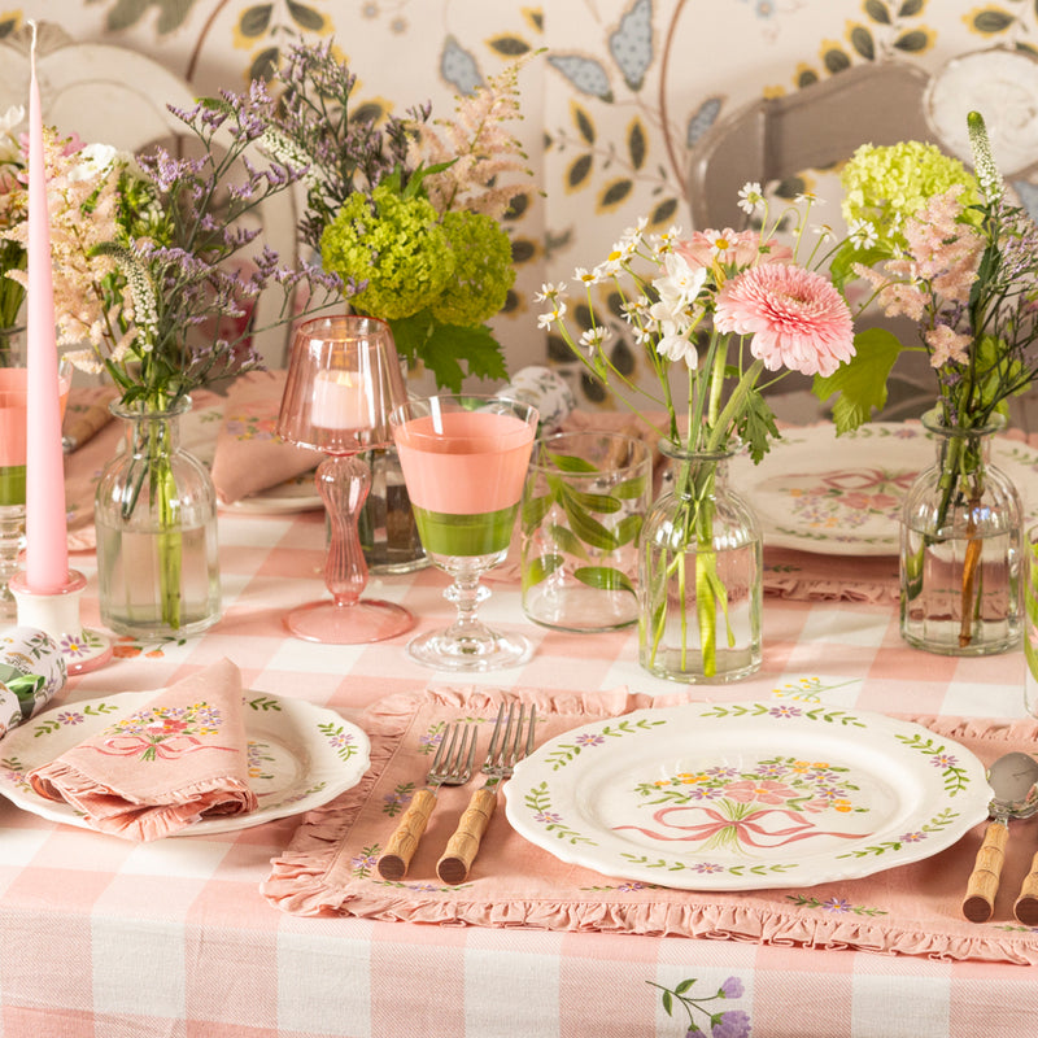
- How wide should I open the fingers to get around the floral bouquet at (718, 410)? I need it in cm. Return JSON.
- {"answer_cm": 16.7}
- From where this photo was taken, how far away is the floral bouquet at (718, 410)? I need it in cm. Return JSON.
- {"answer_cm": 134.8}
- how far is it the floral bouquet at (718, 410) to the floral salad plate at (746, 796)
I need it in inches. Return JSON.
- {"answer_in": 9.6}
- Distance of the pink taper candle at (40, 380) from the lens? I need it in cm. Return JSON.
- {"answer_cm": 129.0}
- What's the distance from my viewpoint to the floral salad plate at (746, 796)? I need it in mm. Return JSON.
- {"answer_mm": 1211}
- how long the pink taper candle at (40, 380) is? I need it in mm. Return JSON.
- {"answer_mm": 313}
